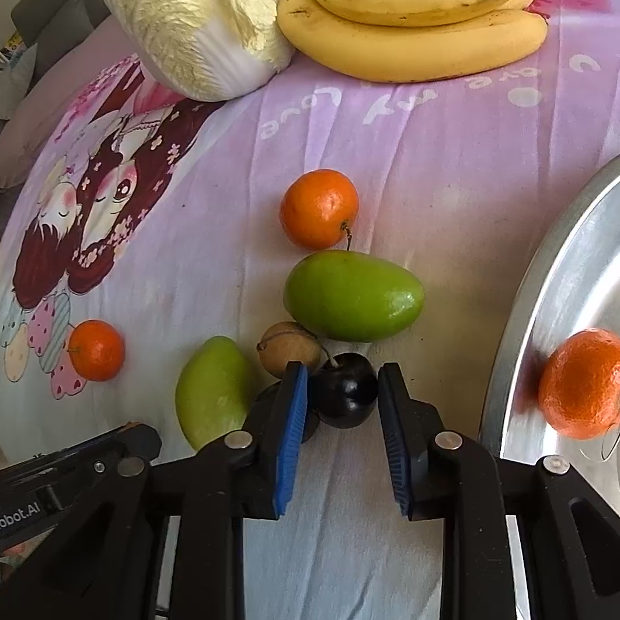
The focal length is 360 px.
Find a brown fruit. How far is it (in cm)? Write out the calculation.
Position in the image: (284, 341)
Opposite edges: (258, 354), (318, 342)
Size in pixels = sqrt((318 - 258)^2 + (354 - 342)^2) = 61 px
Physical size: about 2.6 cm
Depth = focal length * physical size / size in pixels = 360 * 2.6 / 61 = 15.3 cm
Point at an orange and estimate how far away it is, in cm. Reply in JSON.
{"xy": [589, 383], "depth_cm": 8.3}
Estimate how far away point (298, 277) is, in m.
0.139
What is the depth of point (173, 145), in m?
0.248
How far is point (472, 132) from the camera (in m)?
0.156
